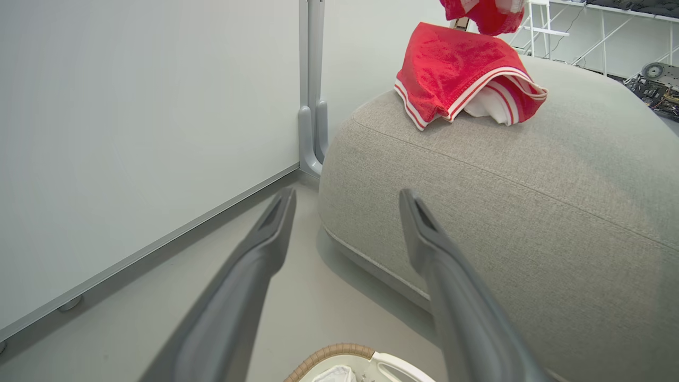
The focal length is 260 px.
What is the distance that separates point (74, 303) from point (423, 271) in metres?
0.634

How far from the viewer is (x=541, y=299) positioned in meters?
0.284

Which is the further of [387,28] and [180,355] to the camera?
[387,28]

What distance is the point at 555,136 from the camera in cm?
32.4

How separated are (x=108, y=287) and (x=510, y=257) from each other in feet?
2.173

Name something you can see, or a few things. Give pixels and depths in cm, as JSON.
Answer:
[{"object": "folded red garment", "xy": [456, 69], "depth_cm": 34.9}]

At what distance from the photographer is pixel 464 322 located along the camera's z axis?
0.061m

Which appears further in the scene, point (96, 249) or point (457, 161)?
point (96, 249)

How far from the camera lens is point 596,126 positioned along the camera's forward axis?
0.342 metres

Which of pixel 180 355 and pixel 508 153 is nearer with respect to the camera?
pixel 180 355

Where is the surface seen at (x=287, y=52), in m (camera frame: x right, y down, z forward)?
(-0.113, -0.280, 0.555)

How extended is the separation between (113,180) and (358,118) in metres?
0.389

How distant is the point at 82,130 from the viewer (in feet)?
1.064

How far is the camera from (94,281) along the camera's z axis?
40.6 cm

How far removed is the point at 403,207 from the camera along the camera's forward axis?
0.102m

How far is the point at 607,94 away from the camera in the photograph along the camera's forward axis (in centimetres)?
43.8

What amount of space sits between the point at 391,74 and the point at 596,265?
34.54 inches

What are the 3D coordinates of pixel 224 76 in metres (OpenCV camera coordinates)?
(-0.210, -0.190, 0.460)
